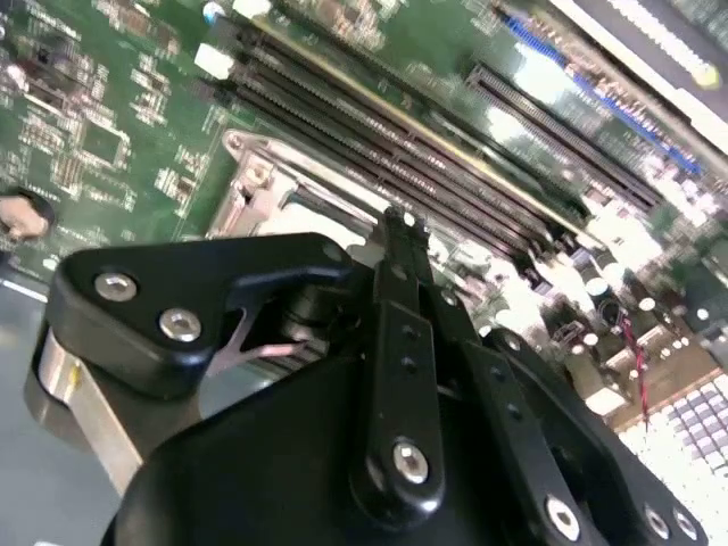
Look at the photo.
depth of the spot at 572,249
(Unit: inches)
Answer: ~6.8in
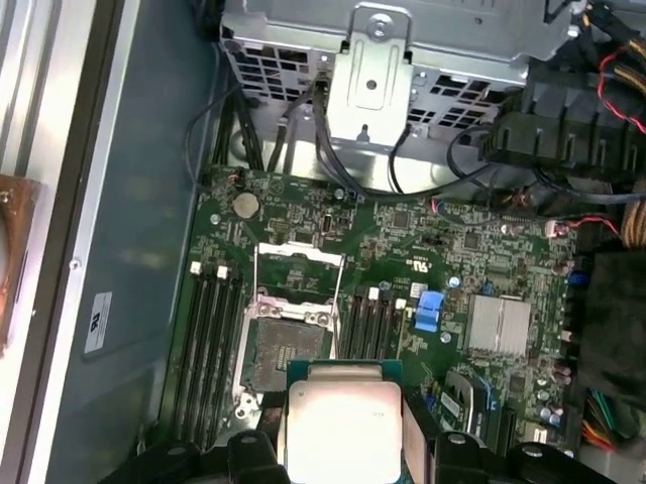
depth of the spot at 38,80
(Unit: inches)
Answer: ~13.6in
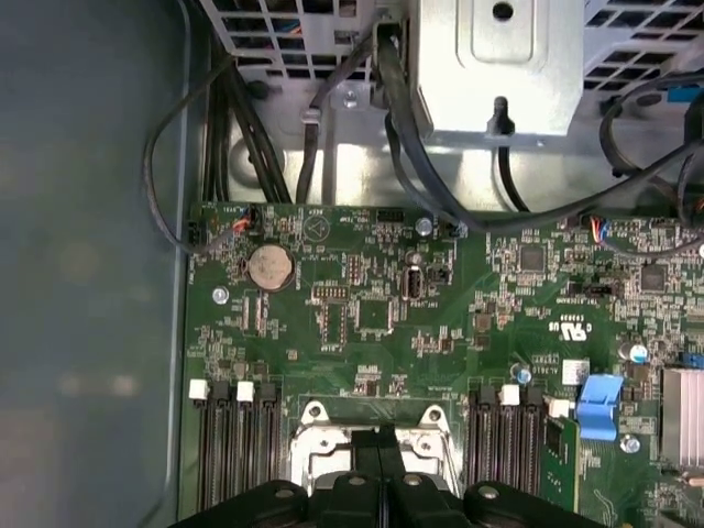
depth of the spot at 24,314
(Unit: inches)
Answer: ~4.2in
